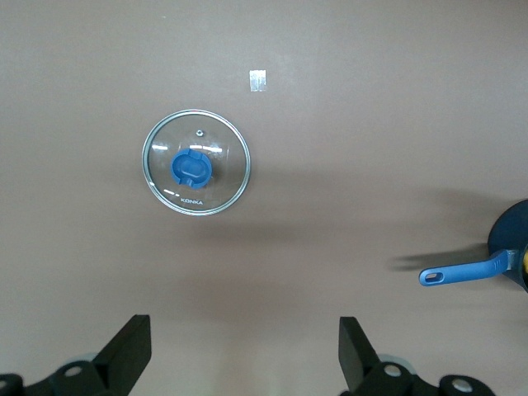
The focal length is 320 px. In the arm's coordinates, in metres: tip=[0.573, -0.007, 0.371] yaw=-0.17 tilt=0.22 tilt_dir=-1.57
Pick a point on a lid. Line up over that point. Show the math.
Lid: pixel (196, 164)
Going straight down, the gripper lands at: (251, 171)
Error right in the image ≈ -0.078 m
Error up in the image ≈ 0.023 m
Image right, in the arm's axes = (cos(yaw), sin(yaw)) = (cos(-0.17), sin(-0.17)) = (0.986, -0.169)
Image up, in the arm's axes = (-sin(yaw), cos(yaw)) = (0.169, 0.986)
Move = error right × image right + error up × image up = -0.078 × (0.986, -0.169) + 0.023 × (0.169, 0.986) = (-0.073, 0.036) m
Goal = tip + move = (0.573, -0.007) + (-0.073, 0.036) = (0.500, 0.029) m
Length of the move = √((-0.073)² + 0.036²) = 0.081 m
Lined up before the move (within 0.02 m)? 0.081 ≥ 0.02, so no
